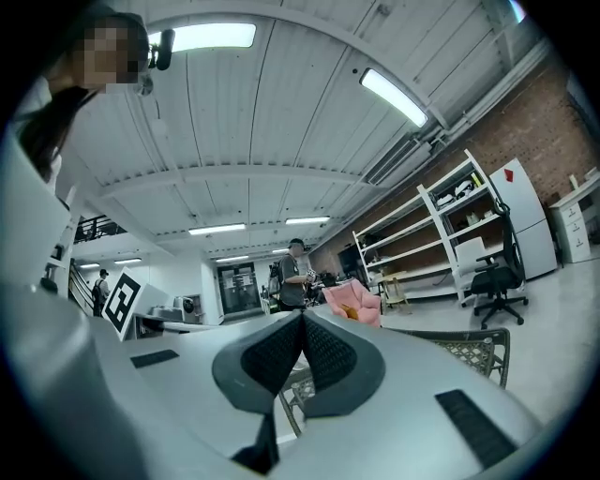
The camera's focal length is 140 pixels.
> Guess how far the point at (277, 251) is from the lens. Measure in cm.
564.0
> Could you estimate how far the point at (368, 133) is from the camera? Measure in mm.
1865
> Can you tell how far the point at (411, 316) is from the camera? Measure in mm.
1869
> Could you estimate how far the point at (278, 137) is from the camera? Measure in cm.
172.3
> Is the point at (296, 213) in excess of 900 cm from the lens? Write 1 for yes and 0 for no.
0
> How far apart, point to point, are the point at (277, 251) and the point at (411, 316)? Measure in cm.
478.2
